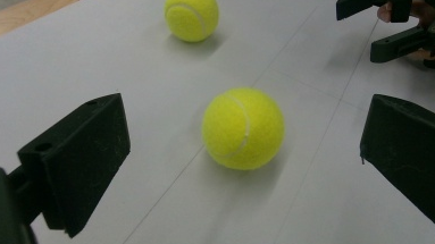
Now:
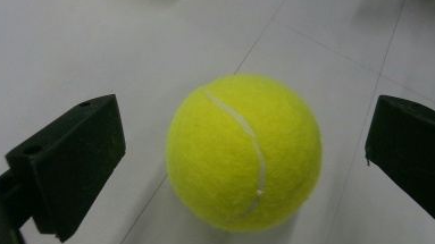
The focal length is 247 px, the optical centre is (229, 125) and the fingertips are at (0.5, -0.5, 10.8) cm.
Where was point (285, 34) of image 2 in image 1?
[276, 76]
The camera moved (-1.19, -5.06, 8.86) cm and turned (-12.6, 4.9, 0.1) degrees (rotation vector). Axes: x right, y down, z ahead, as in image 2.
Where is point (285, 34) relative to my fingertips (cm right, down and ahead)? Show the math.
Same point in image 1: (276, 76)
Lens distortion: small
With the camera's turn undone = (276, 76) rotated by (12.6, -4.9, -0.1) degrees = (257, 17)
Disparity in x = 257 − 285 = -28 px
Pixels from centre = 257 − 229 = 28 px
Depth = (focal length × move right − pixels from centre × move ahead) / disparity = (247 × (-1.19) − 28 × 8.86) / (-28) = (-293.93 − 248.08) / (-28) = -542.01 / (-28) = 19.4 cm
Right of the camera = (x − centre x) × depth / focal length = (285 − 229) × 19.4 / 247 = 4.4 cm
Down from the camera = (y − centre y) × depth / focal length = (34 − 125) × 19.4 / 247 = -7.1 cm
Offset = (right, down, depth) − fingertips = (4.4, -7.1, 19.4) − (0.5, -0.5, 10.8) = (3.9, -6.6, 8.6) cm
Between the fingers? no
